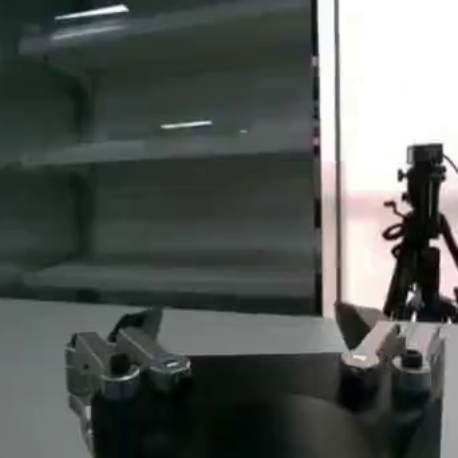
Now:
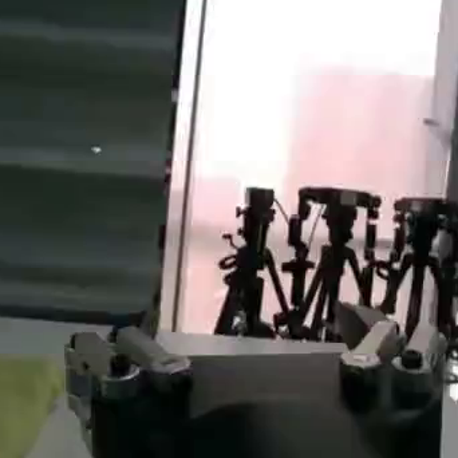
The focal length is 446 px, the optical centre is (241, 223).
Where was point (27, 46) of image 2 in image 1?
[164, 38]
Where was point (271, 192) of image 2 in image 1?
[438, 147]
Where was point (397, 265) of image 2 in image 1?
out of view
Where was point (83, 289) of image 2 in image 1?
[244, 273]
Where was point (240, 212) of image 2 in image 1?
[402, 174]
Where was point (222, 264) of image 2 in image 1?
[386, 235]
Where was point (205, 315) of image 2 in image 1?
[373, 291]
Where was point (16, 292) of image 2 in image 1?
[183, 279]
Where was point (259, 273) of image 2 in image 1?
[432, 242]
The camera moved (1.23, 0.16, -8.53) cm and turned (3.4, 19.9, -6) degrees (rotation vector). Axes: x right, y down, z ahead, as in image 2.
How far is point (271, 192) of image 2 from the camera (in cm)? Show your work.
Same point in image 1: (438, 147)
Lens distortion: small
Corrected for the turn = (438, 147) rotated by (-3.4, -19.9, 6) degrees = (276, 191)
Parallax in x = 276 − 271 = 5 px, too small to triangulate
Depth ≈ 120.6 cm
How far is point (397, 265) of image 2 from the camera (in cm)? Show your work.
Same point in image 1: out of view, so can't triangulate
Depth ≈ 148.7 cm
